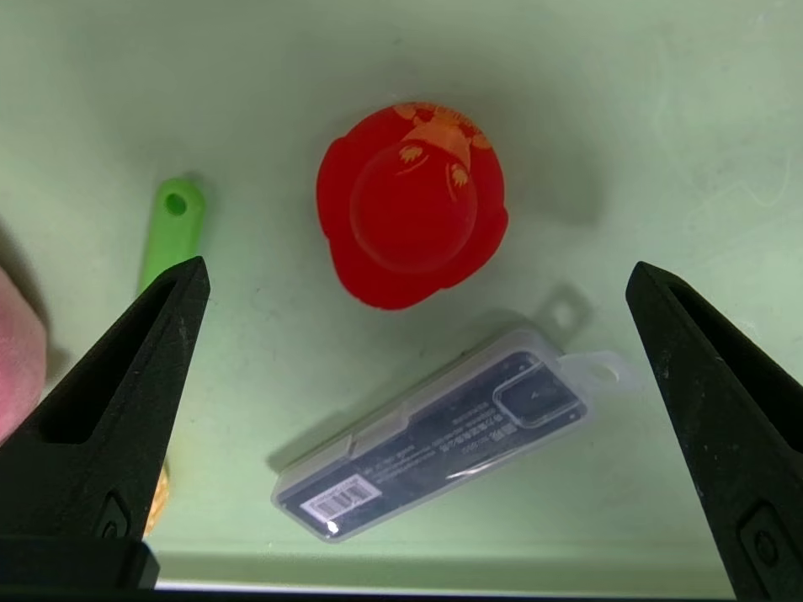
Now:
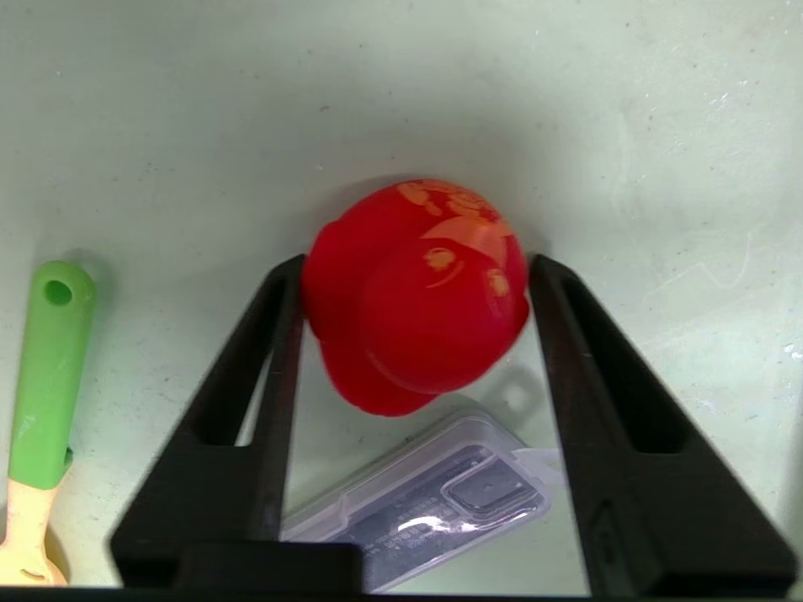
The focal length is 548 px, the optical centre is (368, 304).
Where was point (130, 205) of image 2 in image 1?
[235, 131]
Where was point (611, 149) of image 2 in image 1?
[652, 71]
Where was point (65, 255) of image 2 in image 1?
[181, 175]
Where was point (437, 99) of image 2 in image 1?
[494, 30]
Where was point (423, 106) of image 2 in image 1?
[482, 36]
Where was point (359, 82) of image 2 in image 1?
[428, 16]
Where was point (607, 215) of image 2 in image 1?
[649, 135]
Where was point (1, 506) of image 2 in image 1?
hidden
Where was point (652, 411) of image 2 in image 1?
on the gripper
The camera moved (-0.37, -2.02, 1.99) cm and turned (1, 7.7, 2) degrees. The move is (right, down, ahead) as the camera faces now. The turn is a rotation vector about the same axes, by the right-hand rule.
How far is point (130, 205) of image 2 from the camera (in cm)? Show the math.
Same point in image 1: (235, 131)
Lens distortion: small
Corrected for the turn = (235, 131) rotated by (-1, -7.7, -2) degrees = (149, 140)
Disparity in y = 140 - 205 = -65 px
Pixels from centre = 140 - 304 = -164 px
Depth = (focal length * move down - pixels from centre * move ahead) / disparity = (548 * (-2.02) - (-164) * 1.99) / (-65) = (-1106.96 - (-326.36)) / (-65) = -780.6 / (-65) = 12.0 cm
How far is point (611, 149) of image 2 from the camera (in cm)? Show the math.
Same point in image 1: (652, 71)
Lens distortion: small
Corrected for the turn = (652, 71) rotated by (-1, -7.7, -2) degrees = (555, 87)
Disparity in y = 87 - 149 = -62 px
Pixels from centre = 87 - 304 = -217 px
Depth = (focal length * move down - pixels from centre * move ahead) / disparity = (548 * (-2.02) - (-217) * 1.99) / (-62) = (-1106.96 - (-431.83)) / (-62) = -675.13 / (-62) = 10.9 cm
